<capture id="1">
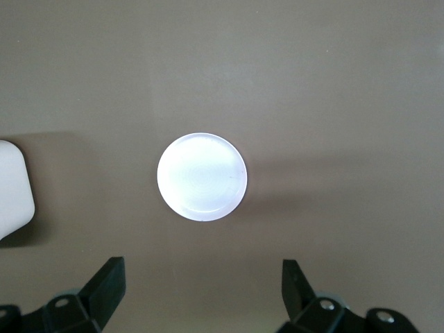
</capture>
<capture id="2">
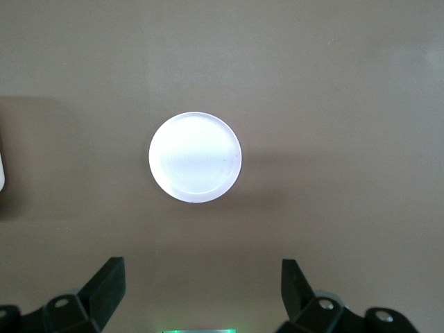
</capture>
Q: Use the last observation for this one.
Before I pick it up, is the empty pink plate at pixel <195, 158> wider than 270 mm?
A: Nope.
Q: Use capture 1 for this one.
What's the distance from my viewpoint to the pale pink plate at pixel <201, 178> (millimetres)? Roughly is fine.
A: 561 mm.
